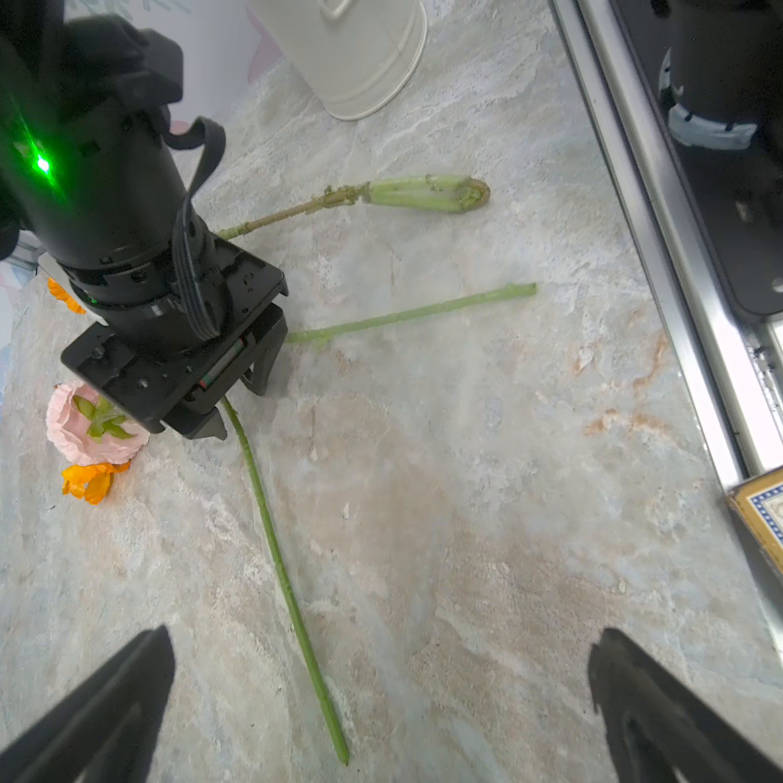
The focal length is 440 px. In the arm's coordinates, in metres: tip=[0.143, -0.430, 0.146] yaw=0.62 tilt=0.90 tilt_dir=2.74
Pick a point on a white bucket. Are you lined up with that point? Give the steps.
White bucket: at (353, 44)
Going straight down, the gripper lands at: (536, 586)
Error right in the picture ~ -0.069 m
Error up in the picture ~ 0.297 m
Picture right, in the arm's axes = (cos(yaw), sin(yaw)) = (cos(0.62), sin(0.62)) = (0.814, 0.581)
Picture up, in the arm's axes = (-sin(yaw), cos(yaw)) = (-0.581, 0.814)
Move = error right * picture right + error up * picture up = -0.069 * (0.814, 0.581) + 0.297 * (-0.581, 0.814) = (-0.229, 0.202) m
Goal = tip + move = (0.143, -0.430) + (-0.229, 0.202) = (-0.086, -0.228) m
Length of the move = sqrt((-0.229)**2 + 0.202**2) = 0.305 m
Lined up (within 0.02 m)? 0.305 >= 0.02, so no
